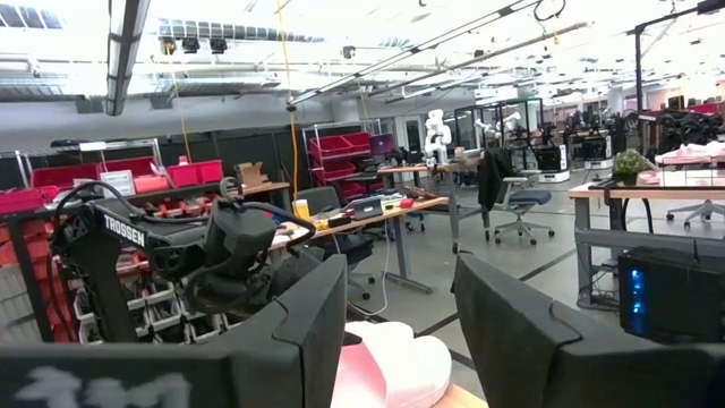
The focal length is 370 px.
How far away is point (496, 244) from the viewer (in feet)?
13.281

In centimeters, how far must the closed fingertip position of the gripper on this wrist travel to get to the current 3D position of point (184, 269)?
38.5

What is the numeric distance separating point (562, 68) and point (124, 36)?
17.793 feet

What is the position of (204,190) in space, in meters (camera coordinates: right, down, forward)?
(-0.942, -0.089, 2.153)

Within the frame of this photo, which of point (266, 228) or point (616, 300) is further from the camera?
point (616, 300)

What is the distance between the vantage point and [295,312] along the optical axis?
69 mm

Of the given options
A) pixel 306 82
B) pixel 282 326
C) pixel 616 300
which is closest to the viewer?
pixel 282 326

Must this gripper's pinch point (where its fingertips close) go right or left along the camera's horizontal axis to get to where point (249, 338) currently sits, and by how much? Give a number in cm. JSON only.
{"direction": "left", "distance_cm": 2.9}

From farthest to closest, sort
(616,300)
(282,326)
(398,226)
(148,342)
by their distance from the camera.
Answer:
1. (398,226)
2. (616,300)
3. (148,342)
4. (282,326)

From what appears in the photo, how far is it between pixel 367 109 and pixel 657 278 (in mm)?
4328

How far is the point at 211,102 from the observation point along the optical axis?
16.192ft

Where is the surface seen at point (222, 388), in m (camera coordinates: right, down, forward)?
(-0.014, 0.018, 0.035)

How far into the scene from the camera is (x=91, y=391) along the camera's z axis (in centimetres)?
3.6

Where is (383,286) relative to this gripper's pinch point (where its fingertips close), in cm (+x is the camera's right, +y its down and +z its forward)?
(16.2, 70.0, 318.1)

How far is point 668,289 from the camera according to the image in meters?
1.947

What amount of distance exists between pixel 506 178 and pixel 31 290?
4047 millimetres

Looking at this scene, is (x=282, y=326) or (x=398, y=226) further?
(x=398, y=226)

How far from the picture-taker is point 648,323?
2055 millimetres

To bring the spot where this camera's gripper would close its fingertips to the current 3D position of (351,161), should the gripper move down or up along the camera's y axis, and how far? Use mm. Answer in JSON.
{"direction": "up", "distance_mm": 646}

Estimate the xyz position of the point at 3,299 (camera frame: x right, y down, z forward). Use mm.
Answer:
(-2023, 526, 2040)

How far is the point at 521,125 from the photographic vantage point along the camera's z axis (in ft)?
18.070

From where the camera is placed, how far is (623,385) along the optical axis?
4.5cm

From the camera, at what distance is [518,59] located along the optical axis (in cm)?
534.4

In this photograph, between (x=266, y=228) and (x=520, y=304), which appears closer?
(x=520, y=304)

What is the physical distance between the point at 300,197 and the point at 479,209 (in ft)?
7.656

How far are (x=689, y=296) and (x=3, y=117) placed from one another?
248.13 inches

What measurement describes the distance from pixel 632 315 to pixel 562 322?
2643 millimetres
